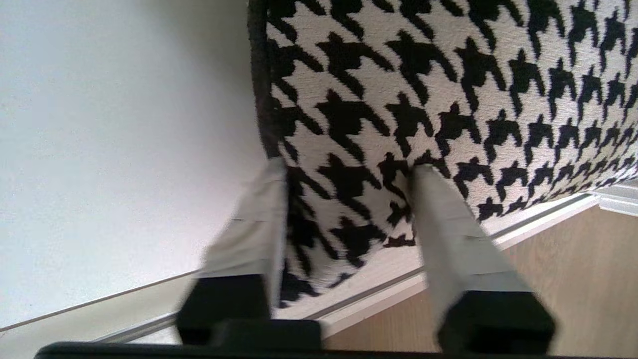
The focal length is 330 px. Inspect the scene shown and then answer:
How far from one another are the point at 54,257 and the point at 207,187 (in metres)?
0.081

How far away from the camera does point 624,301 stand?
1.033 meters

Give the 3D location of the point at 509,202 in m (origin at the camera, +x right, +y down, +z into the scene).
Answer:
(0.108, 0.010, 0.183)

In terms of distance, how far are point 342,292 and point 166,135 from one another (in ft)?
0.590

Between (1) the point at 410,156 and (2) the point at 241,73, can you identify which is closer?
(1) the point at 410,156

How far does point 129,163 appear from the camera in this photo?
170 mm

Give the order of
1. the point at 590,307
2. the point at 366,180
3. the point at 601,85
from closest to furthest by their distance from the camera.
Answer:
the point at 366,180
the point at 601,85
the point at 590,307

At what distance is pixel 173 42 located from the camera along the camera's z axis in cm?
16.9

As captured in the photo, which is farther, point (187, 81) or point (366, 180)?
point (187, 81)

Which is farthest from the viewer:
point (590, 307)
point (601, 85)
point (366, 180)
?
point (590, 307)

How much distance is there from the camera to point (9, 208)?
14.8 centimetres

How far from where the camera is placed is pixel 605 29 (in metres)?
0.165

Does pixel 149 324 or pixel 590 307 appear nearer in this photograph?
pixel 149 324

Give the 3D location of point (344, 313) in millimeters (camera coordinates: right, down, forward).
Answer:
(21, 110, 276)

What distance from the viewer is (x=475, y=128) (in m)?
0.153

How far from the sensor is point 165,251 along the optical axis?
190 mm

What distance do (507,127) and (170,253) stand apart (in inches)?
7.74

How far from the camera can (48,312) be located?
6.51 inches

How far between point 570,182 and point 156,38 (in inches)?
10.35

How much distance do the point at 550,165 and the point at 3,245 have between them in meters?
0.280

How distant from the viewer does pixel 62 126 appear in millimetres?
152

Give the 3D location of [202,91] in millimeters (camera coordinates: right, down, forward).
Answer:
(-66, -52, 181)

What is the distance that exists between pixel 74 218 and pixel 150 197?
36 millimetres
